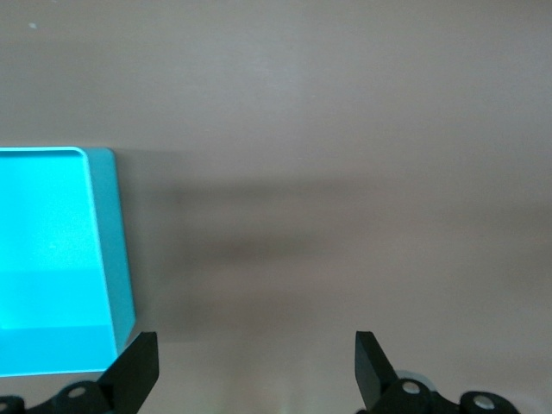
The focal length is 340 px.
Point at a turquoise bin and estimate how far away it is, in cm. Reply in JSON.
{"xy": [67, 318], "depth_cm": 56.3}
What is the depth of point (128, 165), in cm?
49.8
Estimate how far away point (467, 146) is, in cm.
52.2
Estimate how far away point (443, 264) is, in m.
0.578
